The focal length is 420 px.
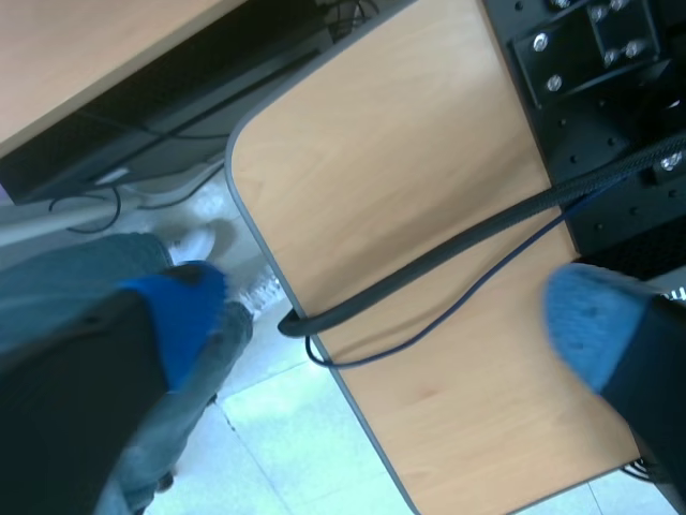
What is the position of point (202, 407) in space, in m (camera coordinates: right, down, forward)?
(-0.304, 0.298, 0.886)

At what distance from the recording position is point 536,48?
29.6 cm

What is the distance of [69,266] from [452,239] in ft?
2.658

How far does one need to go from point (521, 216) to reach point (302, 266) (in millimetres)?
182

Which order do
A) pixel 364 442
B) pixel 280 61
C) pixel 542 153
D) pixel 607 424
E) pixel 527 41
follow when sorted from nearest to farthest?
pixel 527 41
pixel 542 153
pixel 607 424
pixel 280 61
pixel 364 442

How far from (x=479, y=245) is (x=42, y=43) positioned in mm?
400

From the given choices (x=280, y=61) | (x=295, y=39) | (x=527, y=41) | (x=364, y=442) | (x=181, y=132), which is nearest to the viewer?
(x=527, y=41)

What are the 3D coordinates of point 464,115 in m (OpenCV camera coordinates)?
(0.092, -0.117, 0.327)

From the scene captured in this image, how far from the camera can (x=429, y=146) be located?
335 mm

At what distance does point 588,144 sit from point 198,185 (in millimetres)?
947

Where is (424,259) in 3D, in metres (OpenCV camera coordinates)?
(0.063, -0.005, 0.336)

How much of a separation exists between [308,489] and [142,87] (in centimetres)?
123.3

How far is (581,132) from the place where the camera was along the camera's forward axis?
1.045ft

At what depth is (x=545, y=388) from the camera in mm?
389

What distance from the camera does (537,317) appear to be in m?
0.368

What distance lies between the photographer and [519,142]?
0.330m

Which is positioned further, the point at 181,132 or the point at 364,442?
the point at 364,442

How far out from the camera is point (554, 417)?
0.397 m

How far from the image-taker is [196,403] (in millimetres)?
855

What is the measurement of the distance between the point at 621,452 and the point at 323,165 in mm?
392

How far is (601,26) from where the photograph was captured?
0.284 m

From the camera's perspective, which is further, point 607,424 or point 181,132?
point 181,132

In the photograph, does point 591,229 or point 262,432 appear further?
point 262,432
